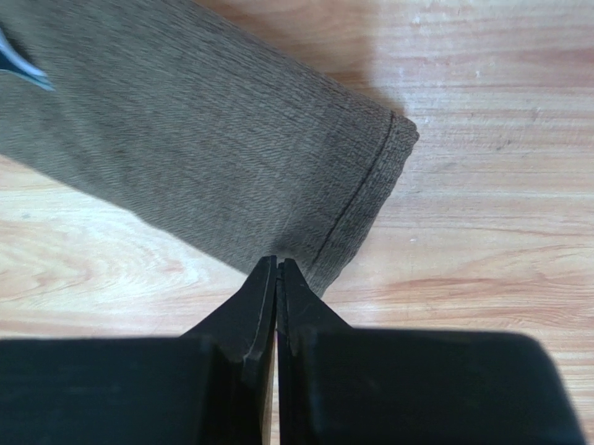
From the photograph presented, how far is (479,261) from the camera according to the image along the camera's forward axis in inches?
6.88

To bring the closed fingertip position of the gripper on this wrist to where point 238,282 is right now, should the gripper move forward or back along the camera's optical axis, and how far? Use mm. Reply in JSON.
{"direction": "forward", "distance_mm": 42}

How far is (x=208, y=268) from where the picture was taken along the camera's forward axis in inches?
7.40

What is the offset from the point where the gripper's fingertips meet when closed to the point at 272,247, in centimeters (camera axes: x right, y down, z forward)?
(-0.1, -0.7, 0.1)

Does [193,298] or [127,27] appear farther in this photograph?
[193,298]

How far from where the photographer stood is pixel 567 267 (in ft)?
0.57

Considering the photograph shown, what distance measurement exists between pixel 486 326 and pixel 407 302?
0.129ft

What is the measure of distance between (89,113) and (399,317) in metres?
0.16

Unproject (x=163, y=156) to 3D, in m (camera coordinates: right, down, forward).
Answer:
(-0.048, -0.023, 0.139)

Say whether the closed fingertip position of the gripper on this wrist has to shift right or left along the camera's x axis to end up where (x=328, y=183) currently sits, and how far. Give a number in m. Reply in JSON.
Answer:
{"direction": "right", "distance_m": 0.019}

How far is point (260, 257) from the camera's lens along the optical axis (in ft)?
0.51

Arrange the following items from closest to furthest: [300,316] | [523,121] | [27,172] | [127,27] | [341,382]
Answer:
[341,382] → [300,316] → [127,27] → [523,121] → [27,172]

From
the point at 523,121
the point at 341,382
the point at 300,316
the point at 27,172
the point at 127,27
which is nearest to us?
the point at 341,382

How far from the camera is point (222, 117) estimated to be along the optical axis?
0.13 metres

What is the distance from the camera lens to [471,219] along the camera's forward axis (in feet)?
0.54

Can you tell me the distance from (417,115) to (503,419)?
132 mm

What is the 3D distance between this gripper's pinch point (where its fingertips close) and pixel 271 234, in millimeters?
12

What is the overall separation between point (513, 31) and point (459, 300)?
0.363 feet

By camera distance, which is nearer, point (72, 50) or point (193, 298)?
point (72, 50)

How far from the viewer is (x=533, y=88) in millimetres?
141

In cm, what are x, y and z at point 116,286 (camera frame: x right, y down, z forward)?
(-9.2, 3.3, 19.8)

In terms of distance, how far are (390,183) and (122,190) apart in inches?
3.94

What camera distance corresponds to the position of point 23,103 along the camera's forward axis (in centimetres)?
13.9

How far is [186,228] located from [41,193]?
78 millimetres

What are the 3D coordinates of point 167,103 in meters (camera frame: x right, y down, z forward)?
(-0.043, -0.040, 0.131)

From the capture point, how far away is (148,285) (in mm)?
196

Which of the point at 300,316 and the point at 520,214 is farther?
the point at 520,214
